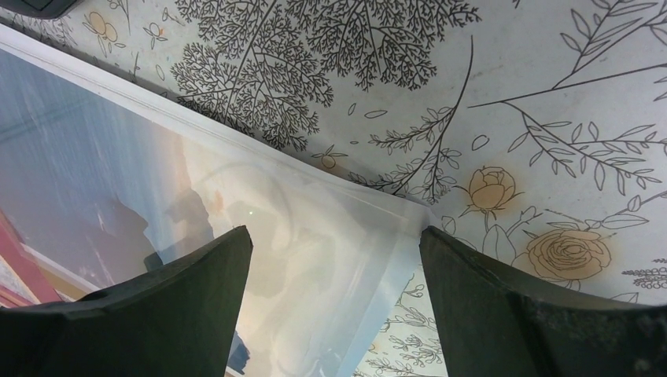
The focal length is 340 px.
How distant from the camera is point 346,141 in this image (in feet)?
0.461

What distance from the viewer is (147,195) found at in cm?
22.1

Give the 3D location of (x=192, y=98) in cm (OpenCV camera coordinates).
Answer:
(-6.9, -4.5, 16.3)

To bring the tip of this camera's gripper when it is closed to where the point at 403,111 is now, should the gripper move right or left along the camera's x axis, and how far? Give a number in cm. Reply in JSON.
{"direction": "right", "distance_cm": 2.5}

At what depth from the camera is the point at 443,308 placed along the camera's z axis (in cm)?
11.8

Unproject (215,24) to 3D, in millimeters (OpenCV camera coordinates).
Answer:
(-49, -67, 135)

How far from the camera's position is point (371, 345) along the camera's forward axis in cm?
21.8

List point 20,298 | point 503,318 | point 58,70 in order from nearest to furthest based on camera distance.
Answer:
point 503,318 → point 58,70 → point 20,298

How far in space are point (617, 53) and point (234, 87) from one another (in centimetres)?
13.4

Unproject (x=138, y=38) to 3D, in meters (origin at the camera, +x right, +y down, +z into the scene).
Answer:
(-0.091, -0.071, 0.155)

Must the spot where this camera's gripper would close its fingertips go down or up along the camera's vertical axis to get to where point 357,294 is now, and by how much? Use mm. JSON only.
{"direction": "down", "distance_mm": 39}

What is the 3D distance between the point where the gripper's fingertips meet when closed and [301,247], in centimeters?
4.4

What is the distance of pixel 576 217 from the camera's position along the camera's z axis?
0.392 ft

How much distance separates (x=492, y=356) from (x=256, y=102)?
0.413ft

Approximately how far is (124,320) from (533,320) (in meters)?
0.077

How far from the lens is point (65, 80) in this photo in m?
0.188

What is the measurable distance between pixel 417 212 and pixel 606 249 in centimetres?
6.9

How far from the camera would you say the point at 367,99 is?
12.7cm

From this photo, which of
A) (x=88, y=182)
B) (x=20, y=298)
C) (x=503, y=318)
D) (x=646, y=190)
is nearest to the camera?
(x=503, y=318)

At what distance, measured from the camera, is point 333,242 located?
6.89 inches

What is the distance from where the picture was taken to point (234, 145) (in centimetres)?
15.6

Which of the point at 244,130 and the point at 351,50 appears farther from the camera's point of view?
the point at 244,130

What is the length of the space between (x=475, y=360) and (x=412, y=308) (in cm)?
9.2

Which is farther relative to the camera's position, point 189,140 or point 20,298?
point 20,298

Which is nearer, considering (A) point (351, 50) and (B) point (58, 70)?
(A) point (351, 50)

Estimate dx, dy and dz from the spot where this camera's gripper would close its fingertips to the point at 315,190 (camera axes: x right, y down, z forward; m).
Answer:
(-0.009, -0.019, 0.009)
